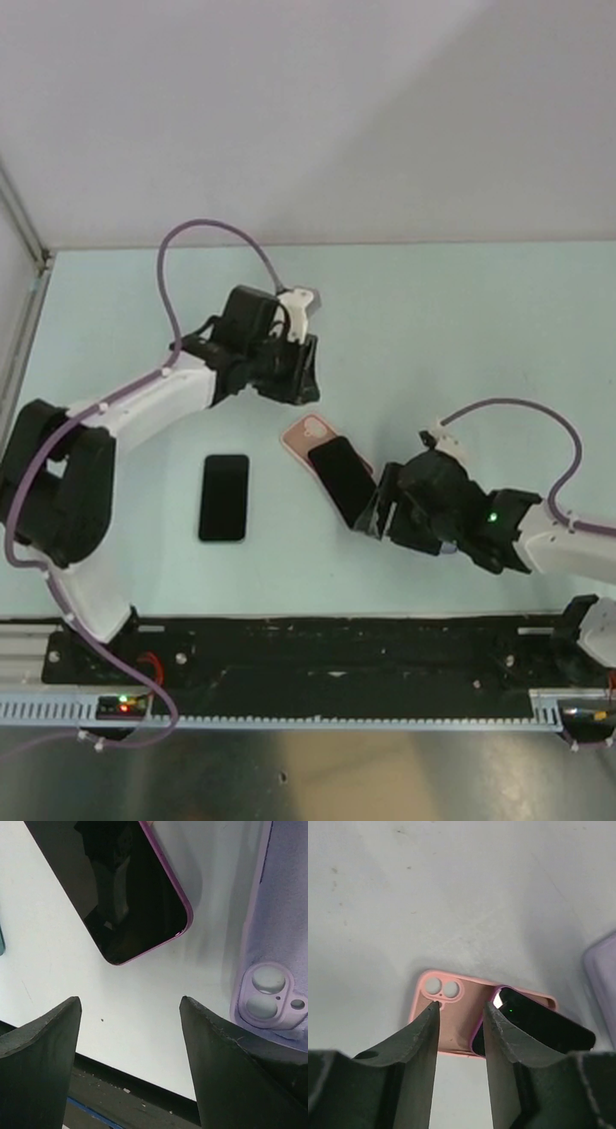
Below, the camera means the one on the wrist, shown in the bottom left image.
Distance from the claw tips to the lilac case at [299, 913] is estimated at 9.7 cm.
